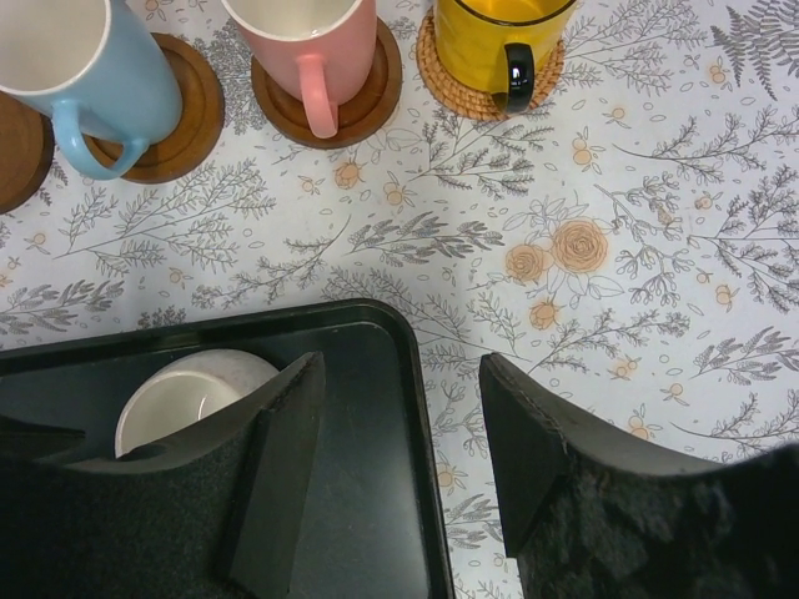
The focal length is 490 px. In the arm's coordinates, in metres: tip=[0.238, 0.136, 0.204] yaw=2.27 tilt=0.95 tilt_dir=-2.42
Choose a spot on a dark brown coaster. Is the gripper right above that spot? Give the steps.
Dark brown coaster: pixel (370, 109)
Where the gripper would land: (415, 354)
Error right in the image ≈ -0.031 m
Error up in the image ≈ 0.174 m
Image right, in the arm's axes = (cos(yaw), sin(yaw)) = (cos(2.27), sin(2.27)) = (-0.644, 0.765)
Image up, in the arm's axes = (-sin(yaw), cos(yaw)) = (-0.765, -0.644)
Move = error right · image right + error up · image up = -0.031 · (-0.644, 0.765) + 0.174 · (-0.765, -0.644) = (-0.113, -0.136) m
Target = tip + move = (0.238, 0.136) + (-0.113, -0.136) = (0.125, 0.000) m
Distance to move = √((-0.113)² + (-0.136)²) = 0.177 m
Lined up (within 0.02 m)? 0.177 ≥ 0.02, so no
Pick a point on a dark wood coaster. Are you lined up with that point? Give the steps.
Dark wood coaster: pixel (26, 131)
Where the gripper would land: (415, 354)
Error right in the image ≈ -0.282 m
Error up in the image ≈ 0.163 m
Image right, in the arm's axes = (cos(yaw), sin(yaw)) = (cos(2.27), sin(2.27)) = (-0.644, 0.765)
Image up, in the arm's axes = (-sin(yaw), cos(yaw)) = (-0.765, -0.644)
Move = error right · image right + error up · image up = -0.282 · (-0.644, 0.765) + 0.163 · (-0.765, -0.644) = (0.057, -0.321) m
Target = tip + move = (0.238, 0.136) + (0.057, -0.321) = (0.295, -0.185) m
Distance to move = √(0.057² + (-0.321)²) = 0.326 m
Lined up (within 0.02 m)? 0.326 ≥ 0.02, so no
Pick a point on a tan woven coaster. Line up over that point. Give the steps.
Tan woven coaster: pixel (465, 100)
Where the gripper would land: (415, 354)
Error right in the image ≈ 0.037 m
Error up in the image ≈ 0.182 m
Image right, in the arm's axes = (cos(yaw), sin(yaw)) = (cos(2.27), sin(2.27)) = (-0.644, 0.765)
Image up, in the arm's axes = (-sin(yaw), cos(yaw)) = (-0.765, -0.644)
Move = error right · image right + error up · image up = 0.037 · (-0.644, 0.765) + 0.182 · (-0.765, -0.644) = (-0.163, -0.089) m
Target = tip + move = (0.238, 0.136) + (-0.163, -0.089) = (0.075, 0.047) m
Distance to move = √((-0.163)² + (-0.089)²) = 0.186 m
Lined up already (within 0.02 m)? 0.186 ≥ 0.02, so no
